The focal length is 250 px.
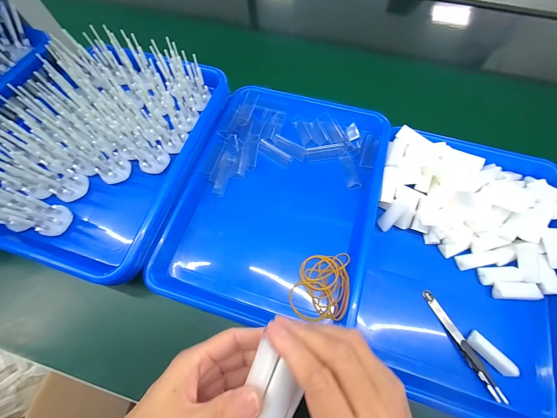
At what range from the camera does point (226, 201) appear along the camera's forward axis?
1.144 feet

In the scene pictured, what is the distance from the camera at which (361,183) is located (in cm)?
35.0

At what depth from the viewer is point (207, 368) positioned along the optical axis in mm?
204

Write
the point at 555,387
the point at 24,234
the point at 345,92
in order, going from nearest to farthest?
the point at 555,387, the point at 24,234, the point at 345,92

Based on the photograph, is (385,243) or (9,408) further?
(9,408)

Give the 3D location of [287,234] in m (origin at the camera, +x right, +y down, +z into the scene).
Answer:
(0.013, 0.036, 0.348)

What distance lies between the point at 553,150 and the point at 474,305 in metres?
0.912

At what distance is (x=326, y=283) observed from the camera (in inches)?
11.84

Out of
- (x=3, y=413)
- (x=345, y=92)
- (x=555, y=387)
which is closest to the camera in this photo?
(x=555, y=387)

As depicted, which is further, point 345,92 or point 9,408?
point 345,92

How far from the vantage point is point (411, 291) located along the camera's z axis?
304mm

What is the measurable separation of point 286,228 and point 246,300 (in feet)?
0.361

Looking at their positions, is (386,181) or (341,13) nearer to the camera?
(386,181)

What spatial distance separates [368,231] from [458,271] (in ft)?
0.410

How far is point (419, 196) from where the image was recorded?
32.1 centimetres

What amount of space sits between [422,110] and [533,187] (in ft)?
3.276

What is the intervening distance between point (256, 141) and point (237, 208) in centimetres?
10.6

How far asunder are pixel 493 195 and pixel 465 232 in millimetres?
56

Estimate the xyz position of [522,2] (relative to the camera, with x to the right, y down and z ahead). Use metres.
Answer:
(1.003, -0.849, 1.020)

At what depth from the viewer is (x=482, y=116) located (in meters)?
1.009

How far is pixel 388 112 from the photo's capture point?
1.227 metres

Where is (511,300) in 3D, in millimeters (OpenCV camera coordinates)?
(277, 109, 294)

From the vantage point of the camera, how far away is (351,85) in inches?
48.12
